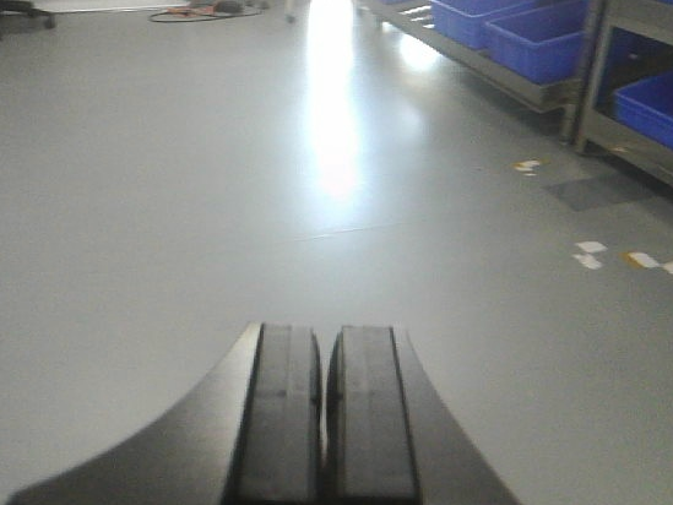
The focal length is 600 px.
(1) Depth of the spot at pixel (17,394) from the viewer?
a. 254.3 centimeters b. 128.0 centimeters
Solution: b
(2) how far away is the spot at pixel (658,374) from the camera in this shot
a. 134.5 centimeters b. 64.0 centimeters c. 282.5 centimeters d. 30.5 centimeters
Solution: a
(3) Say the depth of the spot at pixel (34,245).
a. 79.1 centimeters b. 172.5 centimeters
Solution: b
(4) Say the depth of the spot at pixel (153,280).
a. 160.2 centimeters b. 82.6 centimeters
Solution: a
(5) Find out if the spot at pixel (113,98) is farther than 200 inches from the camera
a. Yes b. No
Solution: b
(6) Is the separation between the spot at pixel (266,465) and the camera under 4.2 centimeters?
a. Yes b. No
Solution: b
